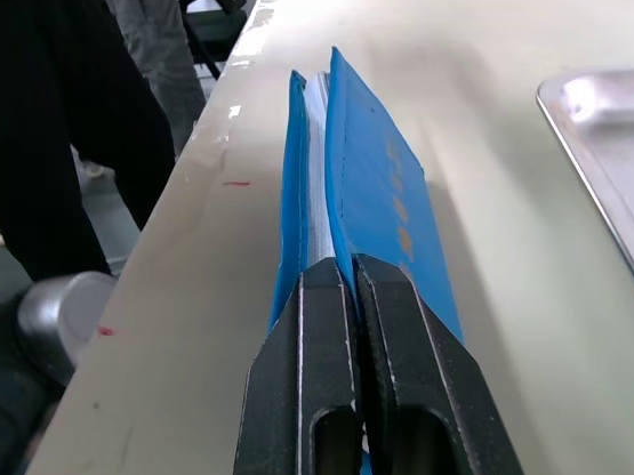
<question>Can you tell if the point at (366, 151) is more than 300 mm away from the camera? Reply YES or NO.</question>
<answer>NO</answer>
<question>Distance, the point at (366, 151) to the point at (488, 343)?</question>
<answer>84 mm</answer>
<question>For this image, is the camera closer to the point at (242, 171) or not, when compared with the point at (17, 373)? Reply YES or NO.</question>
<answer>YES</answer>
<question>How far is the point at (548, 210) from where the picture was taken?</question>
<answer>217 mm</answer>
